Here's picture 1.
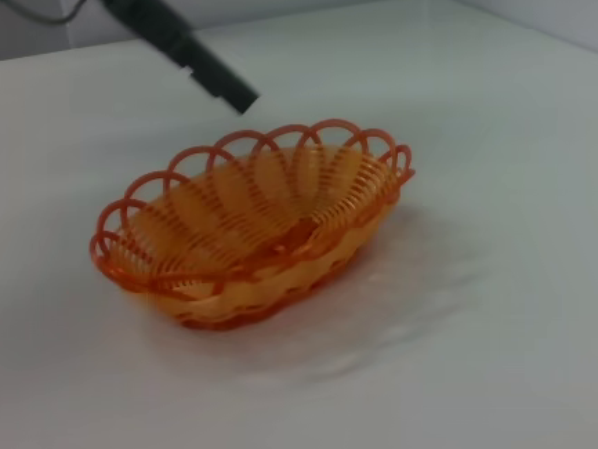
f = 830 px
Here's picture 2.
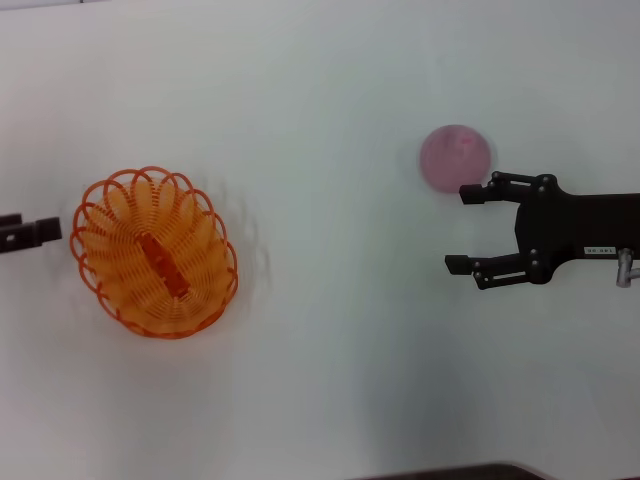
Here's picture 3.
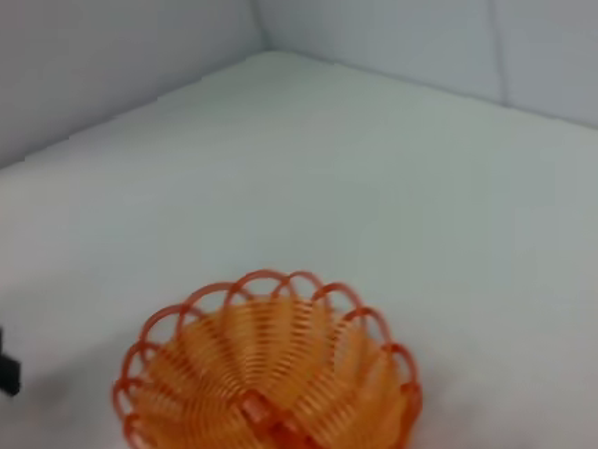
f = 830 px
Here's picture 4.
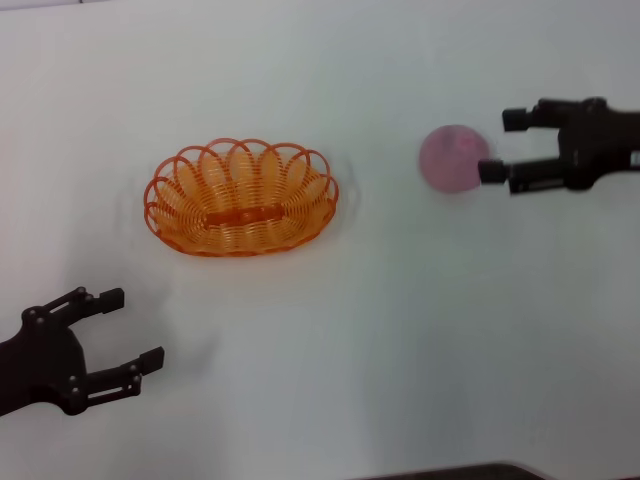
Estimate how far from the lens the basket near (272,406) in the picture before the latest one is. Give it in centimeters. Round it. Its depth is about 43 centimeters.
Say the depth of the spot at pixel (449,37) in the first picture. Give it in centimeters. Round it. 79 centimeters, roughly.
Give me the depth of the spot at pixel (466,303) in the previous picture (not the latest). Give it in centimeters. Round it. The spot at pixel (466,303) in the previous picture (not the latest) sits about 47 centimeters away.
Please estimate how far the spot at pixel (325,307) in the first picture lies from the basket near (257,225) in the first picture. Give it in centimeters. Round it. Around 8 centimeters.
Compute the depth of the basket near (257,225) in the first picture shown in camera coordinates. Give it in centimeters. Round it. 46 centimeters or so.
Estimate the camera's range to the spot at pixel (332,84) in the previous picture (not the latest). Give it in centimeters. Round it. Around 84 centimeters.
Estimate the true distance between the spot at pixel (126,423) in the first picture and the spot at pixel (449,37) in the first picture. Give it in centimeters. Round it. About 56 centimeters, straight-line.
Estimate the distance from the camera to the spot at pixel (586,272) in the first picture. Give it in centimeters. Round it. Its depth is about 41 centimeters.
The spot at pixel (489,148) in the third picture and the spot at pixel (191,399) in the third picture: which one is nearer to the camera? The spot at pixel (191,399) in the third picture sits closer.
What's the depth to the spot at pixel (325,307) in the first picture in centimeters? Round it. 40 centimeters from the camera.
